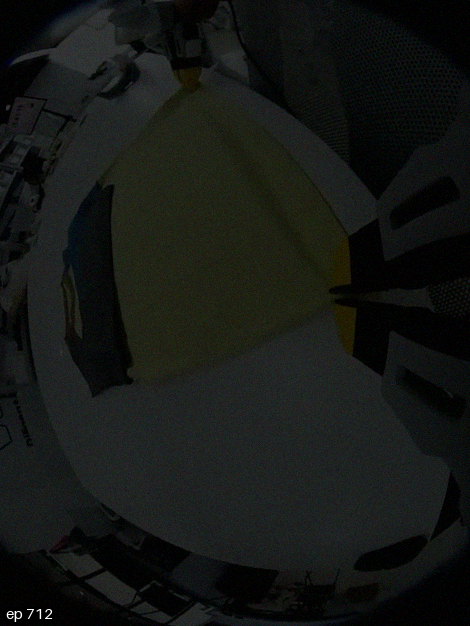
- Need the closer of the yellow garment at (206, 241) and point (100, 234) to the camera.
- the yellow garment at (206, 241)
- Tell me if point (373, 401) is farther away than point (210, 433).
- no
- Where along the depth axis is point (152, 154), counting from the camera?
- 209 millimeters
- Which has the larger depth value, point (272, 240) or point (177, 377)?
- point (177, 377)
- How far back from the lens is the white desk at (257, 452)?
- 154 millimeters
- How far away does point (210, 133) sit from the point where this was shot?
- 167 millimeters
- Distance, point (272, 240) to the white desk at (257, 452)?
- 171 millimeters
